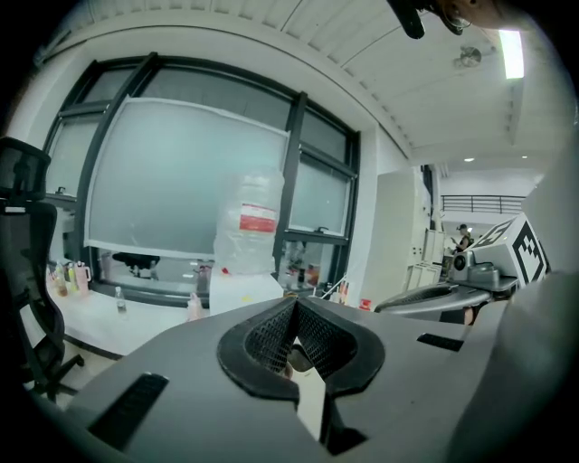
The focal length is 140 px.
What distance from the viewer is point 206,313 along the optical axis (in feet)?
2.690

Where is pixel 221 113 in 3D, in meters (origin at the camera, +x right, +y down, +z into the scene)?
(-0.598, -0.978, 0.862)

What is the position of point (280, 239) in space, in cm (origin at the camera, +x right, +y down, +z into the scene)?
(-9.6, 7.5, 111.5)

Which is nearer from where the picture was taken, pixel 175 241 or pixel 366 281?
pixel 175 241

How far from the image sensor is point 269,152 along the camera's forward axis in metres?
1.106

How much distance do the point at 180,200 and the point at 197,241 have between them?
330 mm

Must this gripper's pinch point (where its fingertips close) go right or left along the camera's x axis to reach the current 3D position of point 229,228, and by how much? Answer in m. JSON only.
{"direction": "left", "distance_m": 0.245}

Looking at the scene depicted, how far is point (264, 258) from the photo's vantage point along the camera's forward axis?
58.0 cm

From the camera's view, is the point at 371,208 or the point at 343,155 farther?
the point at 343,155

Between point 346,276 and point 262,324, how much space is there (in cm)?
149.3

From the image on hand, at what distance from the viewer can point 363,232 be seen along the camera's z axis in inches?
54.85

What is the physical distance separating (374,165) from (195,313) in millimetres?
2101

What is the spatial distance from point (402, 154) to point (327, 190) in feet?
5.618

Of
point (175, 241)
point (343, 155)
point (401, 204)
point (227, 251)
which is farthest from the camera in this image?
point (343, 155)

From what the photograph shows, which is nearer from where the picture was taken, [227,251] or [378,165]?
[227,251]

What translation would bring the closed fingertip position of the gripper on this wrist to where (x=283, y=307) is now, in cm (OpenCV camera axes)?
(-1.4, 0.1, -2.2)

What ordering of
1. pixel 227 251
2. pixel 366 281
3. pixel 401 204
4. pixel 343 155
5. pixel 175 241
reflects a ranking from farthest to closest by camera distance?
pixel 343 155, pixel 366 281, pixel 401 204, pixel 175 241, pixel 227 251

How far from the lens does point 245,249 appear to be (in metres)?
0.508

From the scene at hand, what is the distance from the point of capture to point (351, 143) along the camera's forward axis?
1625mm

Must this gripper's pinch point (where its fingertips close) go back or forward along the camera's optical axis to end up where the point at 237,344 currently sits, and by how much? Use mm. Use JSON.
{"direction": "back", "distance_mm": 65}

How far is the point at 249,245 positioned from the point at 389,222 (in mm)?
1274

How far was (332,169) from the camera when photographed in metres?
1.430

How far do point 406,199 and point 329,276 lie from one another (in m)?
1.224

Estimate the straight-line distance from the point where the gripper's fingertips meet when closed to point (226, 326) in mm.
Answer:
67

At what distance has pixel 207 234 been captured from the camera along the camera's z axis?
0.930m

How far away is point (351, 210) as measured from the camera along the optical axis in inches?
59.95

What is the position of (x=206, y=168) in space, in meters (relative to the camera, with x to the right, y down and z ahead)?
(-0.646, -0.463, 0.883)
